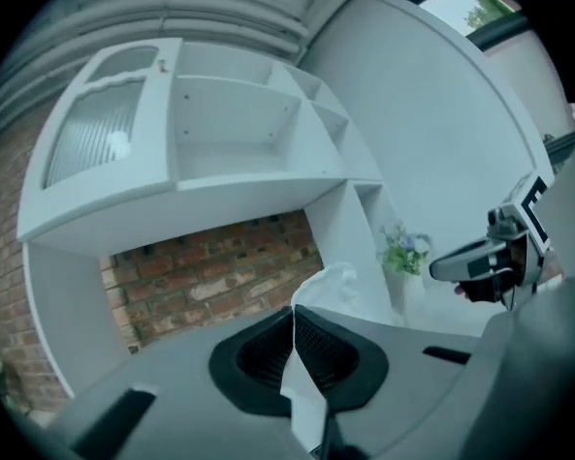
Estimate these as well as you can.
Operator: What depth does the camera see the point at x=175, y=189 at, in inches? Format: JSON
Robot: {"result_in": 6.6}
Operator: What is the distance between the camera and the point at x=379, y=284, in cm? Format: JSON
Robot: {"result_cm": 36.9}
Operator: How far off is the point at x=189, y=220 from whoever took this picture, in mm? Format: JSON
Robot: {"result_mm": 279}
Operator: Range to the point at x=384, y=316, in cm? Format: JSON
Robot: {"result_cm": 36.5}
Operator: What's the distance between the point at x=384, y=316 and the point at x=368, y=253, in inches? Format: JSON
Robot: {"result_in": 8.4}
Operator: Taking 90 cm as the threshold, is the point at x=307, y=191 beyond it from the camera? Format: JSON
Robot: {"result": false}
